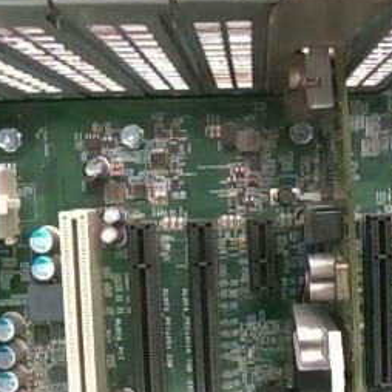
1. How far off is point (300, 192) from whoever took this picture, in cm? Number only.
21.3
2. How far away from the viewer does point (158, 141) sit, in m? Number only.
0.218
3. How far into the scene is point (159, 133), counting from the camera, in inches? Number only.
8.6
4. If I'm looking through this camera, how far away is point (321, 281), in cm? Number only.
15.9
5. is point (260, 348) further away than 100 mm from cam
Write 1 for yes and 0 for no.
1
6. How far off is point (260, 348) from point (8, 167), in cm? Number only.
10.7
